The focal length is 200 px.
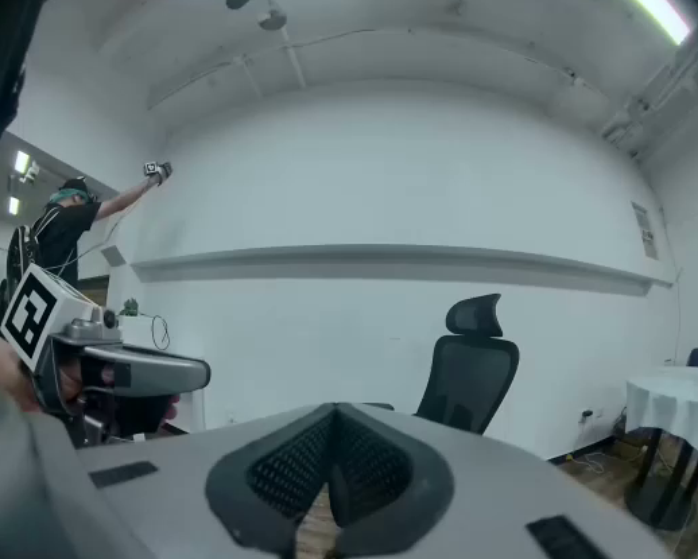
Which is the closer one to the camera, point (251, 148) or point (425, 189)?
point (425, 189)

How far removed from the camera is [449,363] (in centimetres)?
85.1

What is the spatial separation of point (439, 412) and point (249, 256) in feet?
4.405

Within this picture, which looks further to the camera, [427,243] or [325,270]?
[325,270]

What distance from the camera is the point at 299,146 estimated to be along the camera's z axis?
3.989 feet

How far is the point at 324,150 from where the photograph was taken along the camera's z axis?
3.891ft

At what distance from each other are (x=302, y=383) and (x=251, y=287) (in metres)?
0.666

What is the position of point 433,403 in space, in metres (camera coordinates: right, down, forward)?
(0.400, 0.573, 0.817)

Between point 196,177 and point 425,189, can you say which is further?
point 196,177

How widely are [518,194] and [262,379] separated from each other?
1.925 meters

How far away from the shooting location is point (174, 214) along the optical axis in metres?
1.237

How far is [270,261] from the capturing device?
4.026 feet

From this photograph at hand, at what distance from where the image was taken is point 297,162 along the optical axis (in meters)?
1.185

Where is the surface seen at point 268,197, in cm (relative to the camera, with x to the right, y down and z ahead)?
(-48.1, -50.5, 115.1)

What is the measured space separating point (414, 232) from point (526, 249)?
0.662 m

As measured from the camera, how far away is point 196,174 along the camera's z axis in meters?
1.293

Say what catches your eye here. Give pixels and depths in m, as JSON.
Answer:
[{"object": "chair", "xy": [472, 373], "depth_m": 0.676}]

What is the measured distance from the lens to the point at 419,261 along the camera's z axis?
44.89 inches
